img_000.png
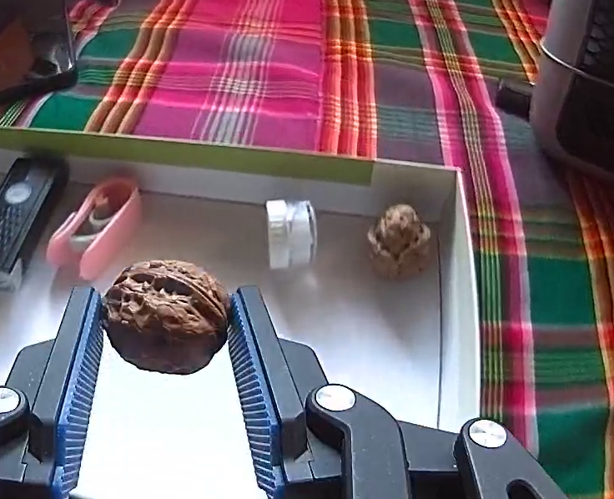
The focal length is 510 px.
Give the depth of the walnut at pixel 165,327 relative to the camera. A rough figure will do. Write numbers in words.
ten centimetres
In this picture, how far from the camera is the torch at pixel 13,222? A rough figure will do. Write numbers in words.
nineteen centimetres
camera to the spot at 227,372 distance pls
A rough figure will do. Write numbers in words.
nineteen centimetres
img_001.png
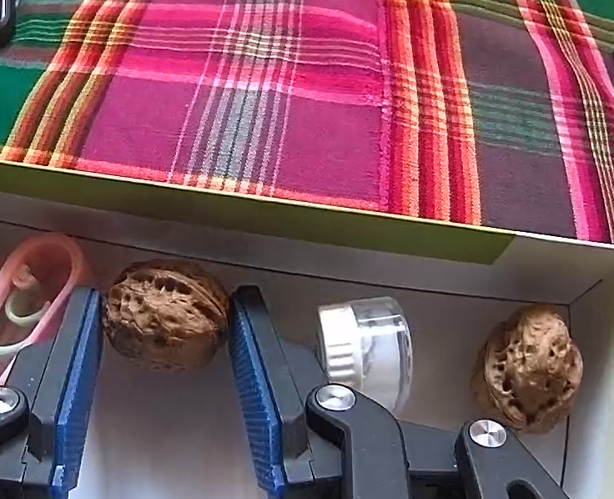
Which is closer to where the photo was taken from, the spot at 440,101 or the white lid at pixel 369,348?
the white lid at pixel 369,348
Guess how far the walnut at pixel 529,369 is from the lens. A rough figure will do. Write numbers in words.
eleven centimetres
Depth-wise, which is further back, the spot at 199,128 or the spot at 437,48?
the spot at 437,48
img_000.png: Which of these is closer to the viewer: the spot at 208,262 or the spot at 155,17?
the spot at 208,262
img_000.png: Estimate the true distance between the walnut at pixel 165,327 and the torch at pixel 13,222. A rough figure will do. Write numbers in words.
thirteen centimetres
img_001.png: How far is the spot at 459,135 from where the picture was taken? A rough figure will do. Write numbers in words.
seventeen centimetres
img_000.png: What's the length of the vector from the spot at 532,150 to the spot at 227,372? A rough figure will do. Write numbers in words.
twenty centimetres
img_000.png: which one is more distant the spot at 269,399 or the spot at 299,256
the spot at 299,256
